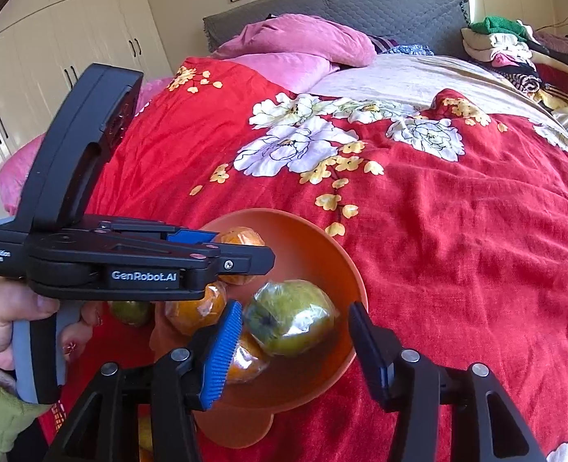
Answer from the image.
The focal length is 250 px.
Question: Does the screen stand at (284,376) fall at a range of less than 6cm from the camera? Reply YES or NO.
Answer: No screen stand in view.

Question: At which pixel can you see a green fruit, and how far away, in cm?
Answer: (291,318), 11.7cm

